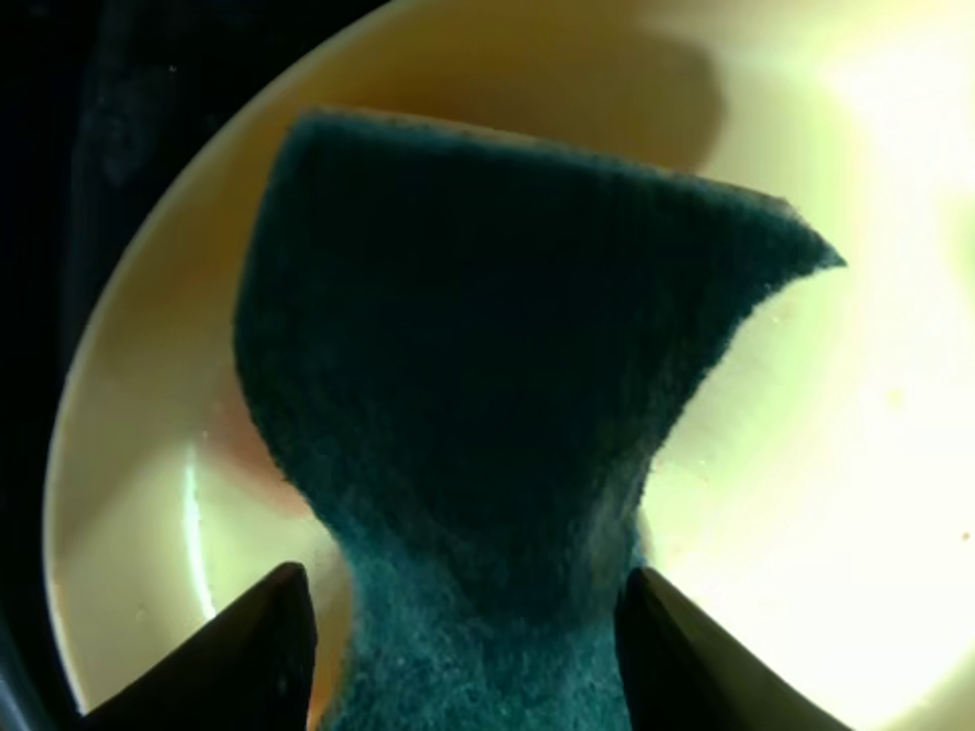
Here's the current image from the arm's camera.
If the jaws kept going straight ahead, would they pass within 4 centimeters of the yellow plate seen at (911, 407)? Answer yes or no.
no
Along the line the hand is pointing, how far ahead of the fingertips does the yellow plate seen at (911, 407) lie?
3.4 centimeters
